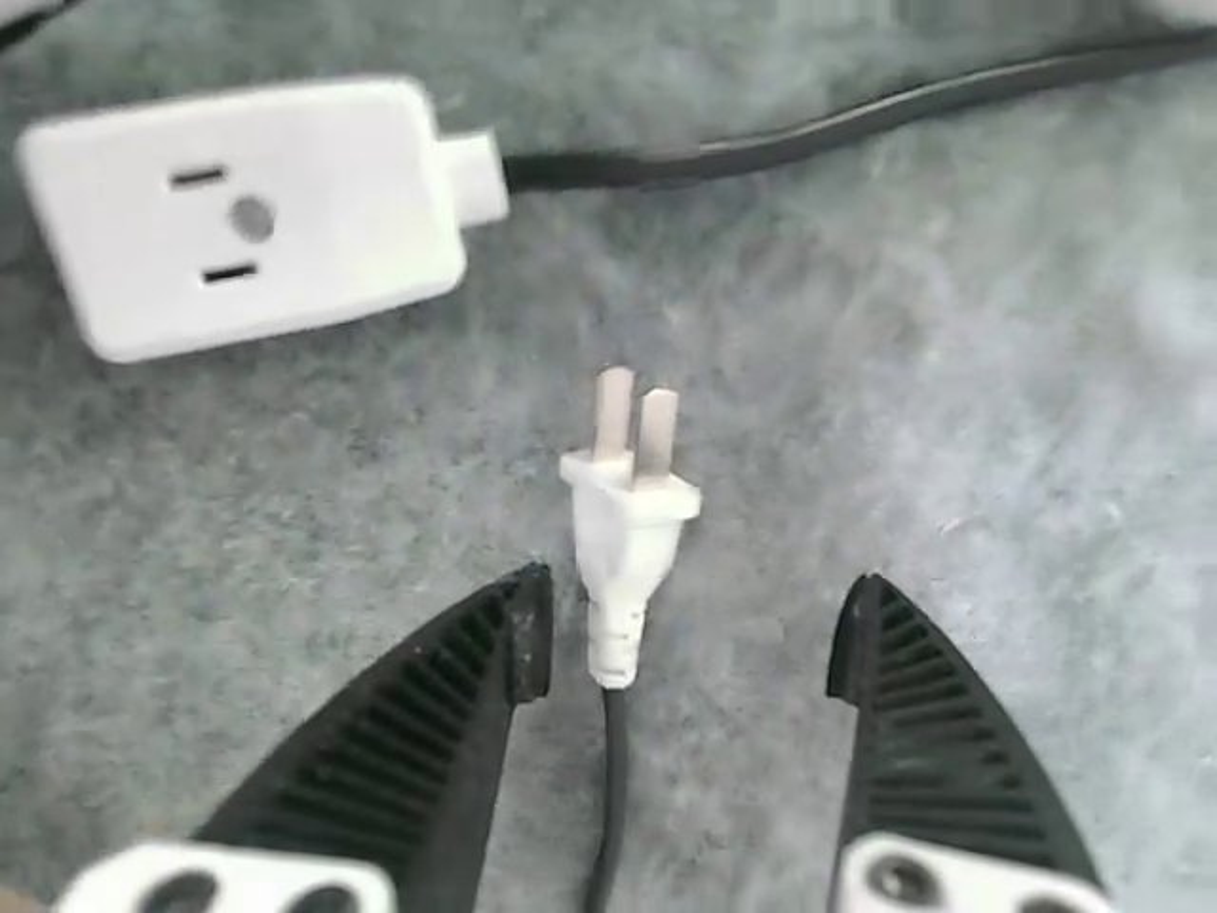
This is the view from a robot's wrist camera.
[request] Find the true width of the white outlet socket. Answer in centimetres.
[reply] 2.9 centimeters
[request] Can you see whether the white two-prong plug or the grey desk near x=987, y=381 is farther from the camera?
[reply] the grey desk
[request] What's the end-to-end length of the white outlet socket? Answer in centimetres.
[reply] 5.6 centimeters
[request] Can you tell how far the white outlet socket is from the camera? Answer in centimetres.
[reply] 10.7 centimeters
